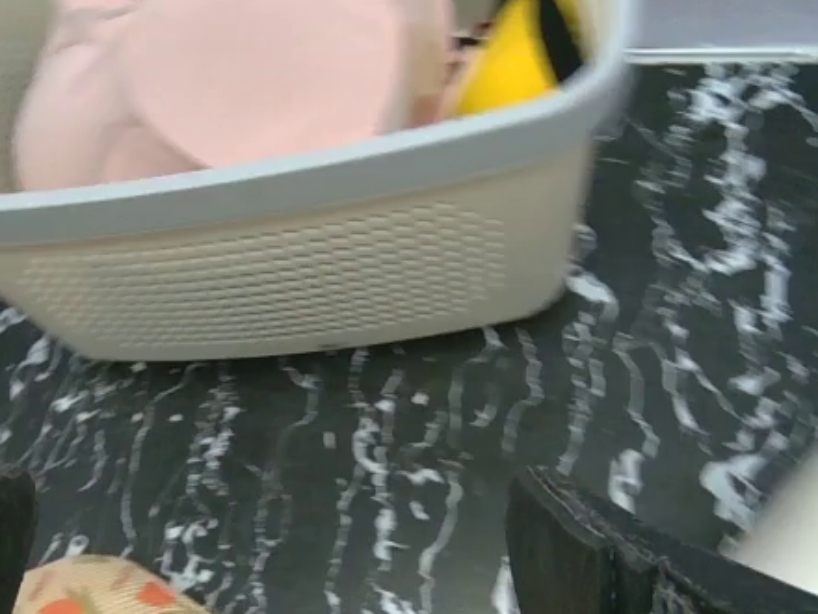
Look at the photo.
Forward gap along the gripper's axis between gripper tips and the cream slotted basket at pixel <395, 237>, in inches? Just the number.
8.5

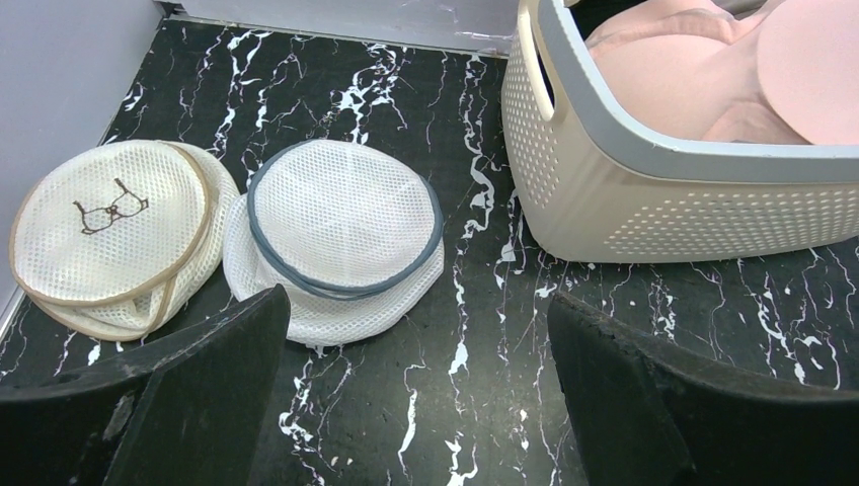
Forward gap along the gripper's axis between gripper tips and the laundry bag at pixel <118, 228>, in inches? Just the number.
6.7

